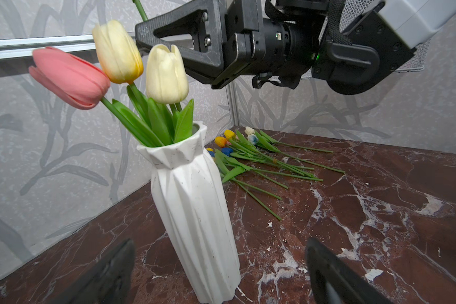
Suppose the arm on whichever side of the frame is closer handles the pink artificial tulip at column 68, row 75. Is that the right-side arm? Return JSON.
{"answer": "no"}

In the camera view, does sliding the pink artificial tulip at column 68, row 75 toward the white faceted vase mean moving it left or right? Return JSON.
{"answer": "right"}

